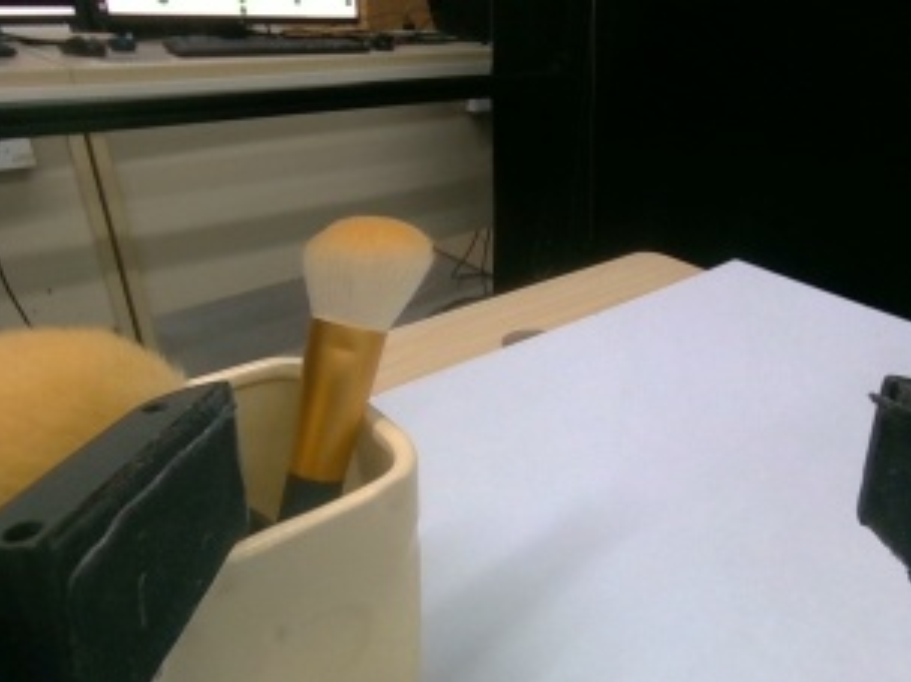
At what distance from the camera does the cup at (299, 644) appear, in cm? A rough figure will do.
Looks like 17 cm.

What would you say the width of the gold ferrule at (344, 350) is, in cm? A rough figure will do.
Best guess: 2 cm.

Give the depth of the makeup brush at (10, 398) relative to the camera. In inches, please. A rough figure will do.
Maybe 4 in.

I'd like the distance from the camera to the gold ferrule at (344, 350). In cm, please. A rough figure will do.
Somewhere near 18 cm.

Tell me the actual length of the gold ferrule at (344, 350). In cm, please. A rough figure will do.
close to 4 cm

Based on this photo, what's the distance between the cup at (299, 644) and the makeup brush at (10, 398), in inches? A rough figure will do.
Approximately 4 in.

